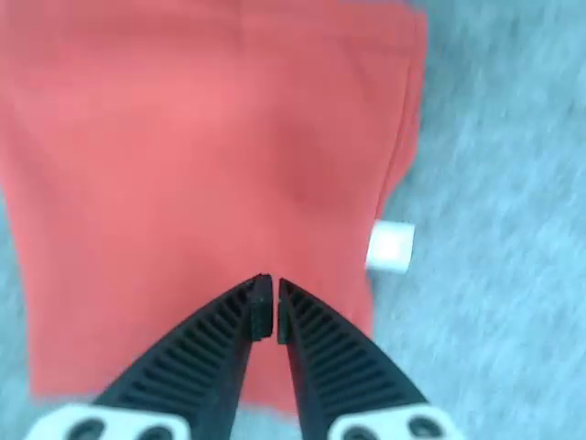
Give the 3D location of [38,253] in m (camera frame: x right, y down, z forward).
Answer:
(-0.114, 0.014, 0.180)

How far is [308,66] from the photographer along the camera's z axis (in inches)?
6.45

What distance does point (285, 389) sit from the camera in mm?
210

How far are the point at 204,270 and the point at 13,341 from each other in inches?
3.79

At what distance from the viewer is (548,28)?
0.17 m

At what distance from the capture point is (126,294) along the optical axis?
0.19 m

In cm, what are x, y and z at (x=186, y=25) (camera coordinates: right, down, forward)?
(-4.4, -7.4, 15.7)

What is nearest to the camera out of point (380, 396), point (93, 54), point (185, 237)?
point (380, 396)

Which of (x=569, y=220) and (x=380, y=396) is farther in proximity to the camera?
(x=569, y=220)

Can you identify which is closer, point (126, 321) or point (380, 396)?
point (380, 396)

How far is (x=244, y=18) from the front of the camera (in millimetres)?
157

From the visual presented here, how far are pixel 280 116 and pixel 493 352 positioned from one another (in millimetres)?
159

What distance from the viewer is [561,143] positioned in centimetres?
18.2

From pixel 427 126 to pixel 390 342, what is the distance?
0.11 m

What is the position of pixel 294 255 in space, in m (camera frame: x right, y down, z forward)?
(-0.004, 0.016, 0.189)

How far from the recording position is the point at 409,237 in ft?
0.63

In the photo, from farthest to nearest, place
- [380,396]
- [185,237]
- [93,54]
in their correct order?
1. [185,237]
2. [93,54]
3. [380,396]

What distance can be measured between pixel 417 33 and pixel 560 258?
126 mm

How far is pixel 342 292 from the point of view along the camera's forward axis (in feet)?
0.65

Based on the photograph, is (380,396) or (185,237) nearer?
(380,396)

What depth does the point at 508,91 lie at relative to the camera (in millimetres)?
173

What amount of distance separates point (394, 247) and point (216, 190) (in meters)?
0.09

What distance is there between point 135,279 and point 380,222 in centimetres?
11.3
